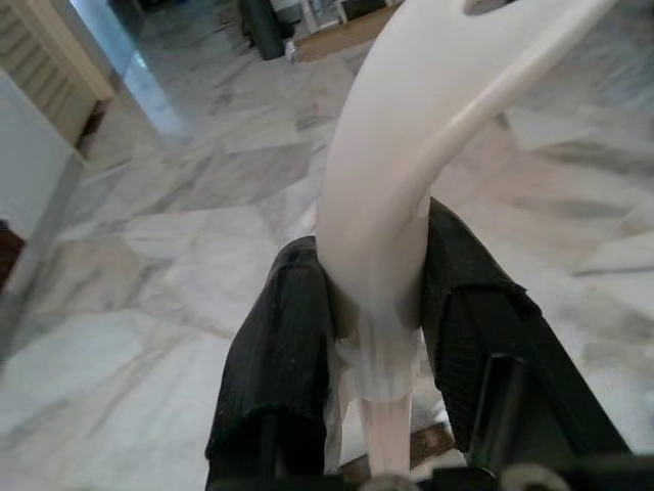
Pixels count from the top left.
- the spot at (554, 52) or the spot at (348, 366) nearer camera: the spot at (554, 52)
- the spot at (531, 227) depth: 36.2 in
- more remote of the spot at (339, 249) and the spot at (37, 415): the spot at (37, 415)
- line length the spot at (554, 52) to the spot at (555, 276): 35.5 in
- larger camera distance the spot at (323, 278) or the spot at (555, 276): the spot at (555, 276)
- the spot at (339, 249) / the spot at (531, 227) distance: 38.0 in
- estimated 3D distance, the spot at (323, 278) to the spot at (348, 366): 1.0 in
